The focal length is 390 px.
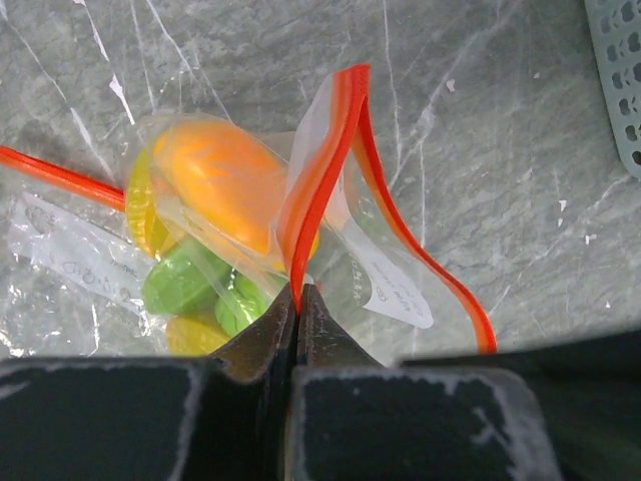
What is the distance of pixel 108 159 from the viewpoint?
0.319 metres

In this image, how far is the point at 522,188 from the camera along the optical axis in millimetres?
345

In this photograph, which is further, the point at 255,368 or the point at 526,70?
the point at 526,70

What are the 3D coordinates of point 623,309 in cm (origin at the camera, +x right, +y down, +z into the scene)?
(28.6, 6.2, 36.5)

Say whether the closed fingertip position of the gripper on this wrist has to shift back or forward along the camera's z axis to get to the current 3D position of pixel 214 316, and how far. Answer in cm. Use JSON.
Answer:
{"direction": "forward", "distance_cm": 14.5}

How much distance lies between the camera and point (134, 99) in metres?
0.315

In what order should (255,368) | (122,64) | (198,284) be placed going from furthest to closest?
(122,64) > (198,284) > (255,368)

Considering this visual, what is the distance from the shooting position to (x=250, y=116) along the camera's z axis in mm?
323

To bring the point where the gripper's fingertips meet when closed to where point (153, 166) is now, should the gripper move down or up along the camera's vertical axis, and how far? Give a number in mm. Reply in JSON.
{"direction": "up", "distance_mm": 71}

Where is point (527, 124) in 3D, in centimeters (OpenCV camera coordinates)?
(18.1, -10.3, 33.9)

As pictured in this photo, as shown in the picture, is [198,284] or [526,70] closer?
[198,284]

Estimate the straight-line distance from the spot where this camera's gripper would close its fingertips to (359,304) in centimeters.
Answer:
20.3

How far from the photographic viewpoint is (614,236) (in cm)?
35.6

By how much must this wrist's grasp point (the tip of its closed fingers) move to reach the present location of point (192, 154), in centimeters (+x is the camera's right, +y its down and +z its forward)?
(-7.8, -7.2, 8.7)

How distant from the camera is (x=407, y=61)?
12.85 inches

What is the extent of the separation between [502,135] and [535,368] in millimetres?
292

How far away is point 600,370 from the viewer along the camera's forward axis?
3.42 inches

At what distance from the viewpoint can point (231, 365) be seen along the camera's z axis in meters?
0.075

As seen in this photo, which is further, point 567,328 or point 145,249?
point 567,328

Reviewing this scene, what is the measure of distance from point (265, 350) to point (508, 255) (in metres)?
0.323

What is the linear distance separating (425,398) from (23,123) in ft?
1.272

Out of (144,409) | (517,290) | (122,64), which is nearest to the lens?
(144,409)

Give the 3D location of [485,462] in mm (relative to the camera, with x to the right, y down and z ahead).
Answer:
(13, 17, 30)

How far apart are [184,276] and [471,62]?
292 millimetres

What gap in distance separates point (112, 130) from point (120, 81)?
0.040 meters

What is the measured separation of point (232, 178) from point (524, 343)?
0.303m

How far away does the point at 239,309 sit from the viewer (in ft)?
0.929
